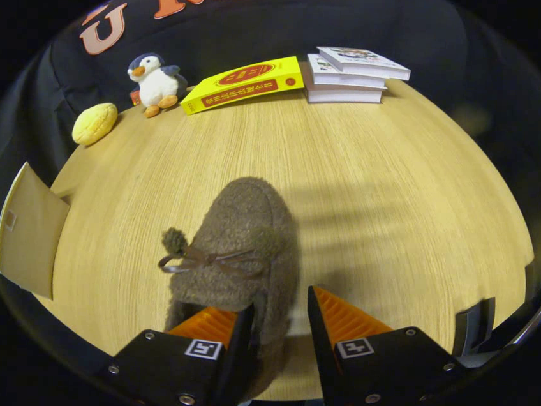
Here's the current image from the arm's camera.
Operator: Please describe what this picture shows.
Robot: A gripper with orange-padded fingers is reaching towards a fuzzy brown slipper on a light wooden table, with a penguin plush, a yellow oval object, a yellow box and a white stack at the back against a black cloth.
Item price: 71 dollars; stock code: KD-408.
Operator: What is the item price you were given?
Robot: The item price is 71 dollars.
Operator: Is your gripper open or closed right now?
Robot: It is open.
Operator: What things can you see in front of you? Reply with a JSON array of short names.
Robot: ["brown fuzzy slipper with a bow", "penguin plush toy", "yellow oval object", "yellow box with red markings", "stack of white books or boxes", "light wooden table", "black cloth", "gripper fingers with orange pads"]
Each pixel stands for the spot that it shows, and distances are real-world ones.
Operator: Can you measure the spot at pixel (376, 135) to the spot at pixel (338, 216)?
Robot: 17.8 cm
